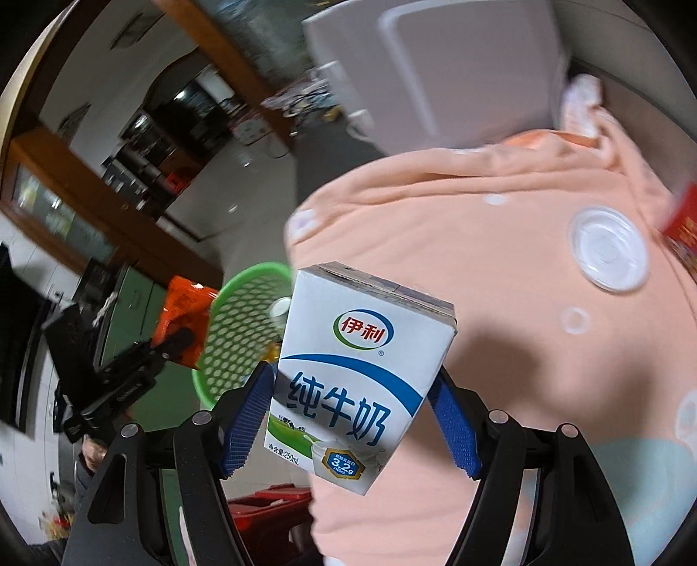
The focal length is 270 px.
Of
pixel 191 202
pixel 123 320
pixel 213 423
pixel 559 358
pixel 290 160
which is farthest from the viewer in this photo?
pixel 191 202

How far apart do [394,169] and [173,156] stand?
17.632 feet

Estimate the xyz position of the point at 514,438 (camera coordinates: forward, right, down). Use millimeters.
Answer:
(60, 49, 42)

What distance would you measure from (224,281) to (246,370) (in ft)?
5.04

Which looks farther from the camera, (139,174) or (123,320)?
(139,174)

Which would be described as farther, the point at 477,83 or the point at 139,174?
the point at 139,174

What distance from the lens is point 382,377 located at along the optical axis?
97 mm

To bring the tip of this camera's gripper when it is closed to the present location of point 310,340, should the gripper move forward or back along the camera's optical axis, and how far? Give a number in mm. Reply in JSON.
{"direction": "back", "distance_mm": 26}

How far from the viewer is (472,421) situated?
73 mm

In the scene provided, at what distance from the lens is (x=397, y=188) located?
0.31m

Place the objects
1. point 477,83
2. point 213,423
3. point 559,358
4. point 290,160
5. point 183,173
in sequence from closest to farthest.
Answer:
point 213,423
point 559,358
point 477,83
point 290,160
point 183,173

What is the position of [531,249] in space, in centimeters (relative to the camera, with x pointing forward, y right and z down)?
(21.1, 17.5, -4.5)

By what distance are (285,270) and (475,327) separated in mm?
296

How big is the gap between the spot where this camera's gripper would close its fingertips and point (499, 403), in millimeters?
132

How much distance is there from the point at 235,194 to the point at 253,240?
1.09m

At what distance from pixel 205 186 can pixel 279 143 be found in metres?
1.46

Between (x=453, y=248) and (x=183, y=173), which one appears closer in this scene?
(x=453, y=248)

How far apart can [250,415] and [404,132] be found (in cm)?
30.7

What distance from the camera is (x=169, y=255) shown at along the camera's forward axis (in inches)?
56.06

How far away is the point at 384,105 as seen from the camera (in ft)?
0.76

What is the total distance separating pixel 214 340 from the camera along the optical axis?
1.574ft

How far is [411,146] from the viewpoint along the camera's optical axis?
276mm

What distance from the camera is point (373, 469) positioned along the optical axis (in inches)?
4.05

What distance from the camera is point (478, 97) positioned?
0.22m

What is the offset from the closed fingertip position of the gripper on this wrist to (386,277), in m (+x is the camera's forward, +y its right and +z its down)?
(0.142, 0.038, -0.055)

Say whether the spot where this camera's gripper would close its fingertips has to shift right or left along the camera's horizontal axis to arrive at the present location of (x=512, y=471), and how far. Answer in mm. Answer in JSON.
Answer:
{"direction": "right", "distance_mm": 41}

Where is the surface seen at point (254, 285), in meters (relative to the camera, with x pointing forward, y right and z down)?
(0.487, -0.177, -0.021)
